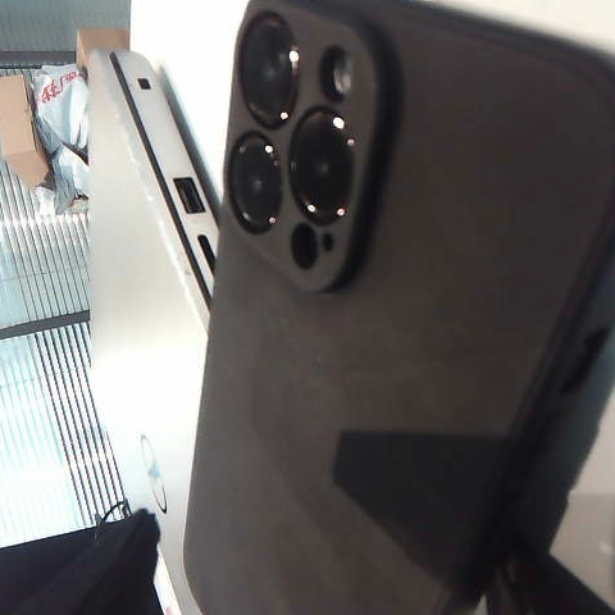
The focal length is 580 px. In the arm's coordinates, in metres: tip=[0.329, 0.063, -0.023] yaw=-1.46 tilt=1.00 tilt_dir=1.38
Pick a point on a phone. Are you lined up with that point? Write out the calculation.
Phone: pixel (450, 180)
Spot straight below the gripper: (354, 520)
Error right in the picture ≈ 0.018 m
Error up in the picture ≈ 0.058 m
Picture right, in the arm's axes = (cos(yaw), sin(yaw)) = (cos(-1.46), sin(-1.46)) = (0.111, -0.994)
Picture up, in the arm's axes = (-sin(yaw), cos(yaw)) = (0.994, 0.111)
Move = error right × picture right + error up × picture up = 0.018 × (0.111, -0.994) + 0.058 × (0.994, 0.111) = (0.060, -0.011) m
Goal = tip + move = (0.329, 0.063) + (0.060, -0.011) = (0.389, 0.052) m
Distance to move = √(0.060² + (-0.011)²) = 0.061 m
Lined up (within 0.02 m)? 0.061 ≥ 0.02, so no
